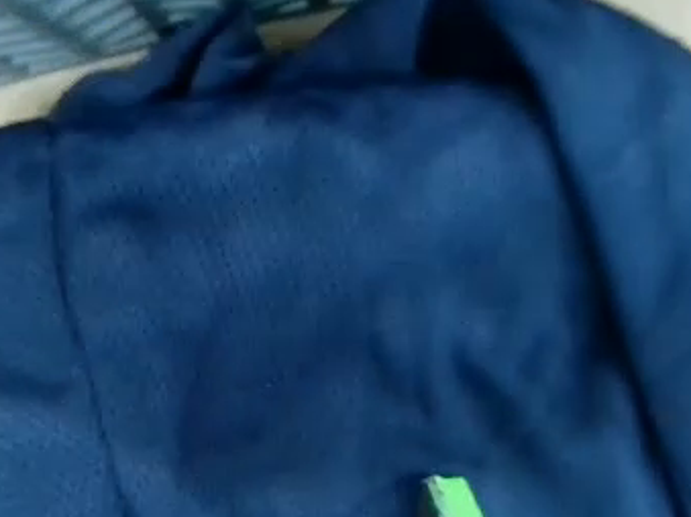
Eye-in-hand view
1. For this image, determine the depth of the point at x=261, y=505. [centimeters] Answer in a sentence.
Along the camera's viewing axis, the point at x=261, y=505 is 11.8 centimetres out.
2. Report the depth value at the navy garment at x=396, y=391. [centimeters] Answer in a sentence. Not visible? Then just say "absent".
The camera is separated from the navy garment at x=396, y=391 by 12.7 centimetres.
3. How far does the camera sit from the point at x=380, y=314, in centimeters? Answer in a sentence.
Measured from the camera, the point at x=380, y=314 is 12.3 centimetres away.
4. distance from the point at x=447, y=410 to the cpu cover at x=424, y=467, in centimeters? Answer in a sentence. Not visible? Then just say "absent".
absent
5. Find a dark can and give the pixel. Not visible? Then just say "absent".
absent
